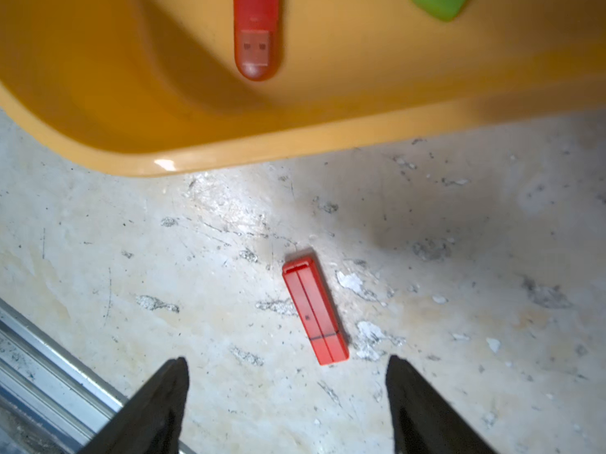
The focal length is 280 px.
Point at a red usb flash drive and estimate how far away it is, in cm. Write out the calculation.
Position in the image: (300, 270)
Opposite edges: (295, 260), (335, 362)
Size in pixels = sqrt((335 - 295)^2 + (362 - 260)^2) = 110 px
True size: about 5.5 cm
Depth = focal length * true size / size in pixels = 280 * 5.5 / 110 = 14.0 cm
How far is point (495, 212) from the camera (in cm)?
11.9
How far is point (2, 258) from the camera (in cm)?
17.5
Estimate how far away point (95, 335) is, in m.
0.179
